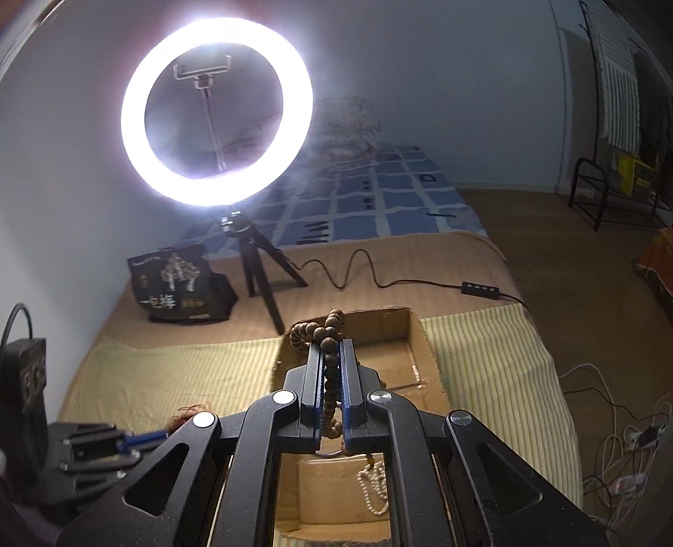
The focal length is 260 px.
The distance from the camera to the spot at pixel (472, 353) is 30.9 cm.
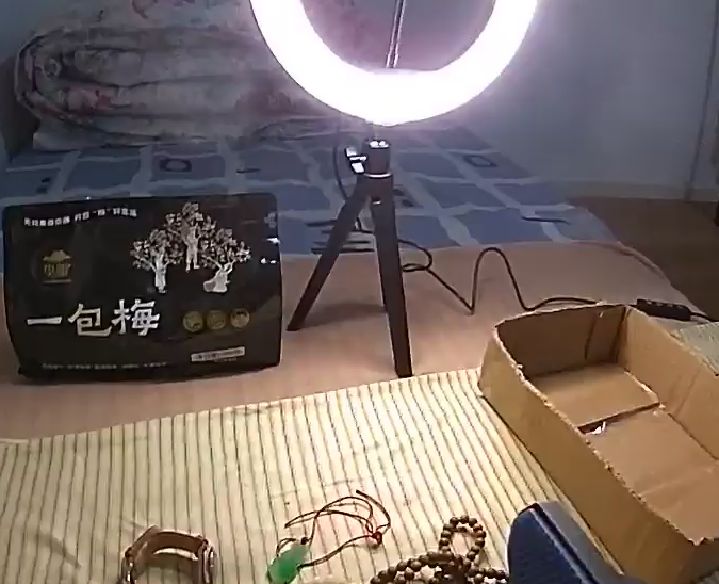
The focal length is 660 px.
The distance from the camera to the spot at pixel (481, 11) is 53.3 cm.
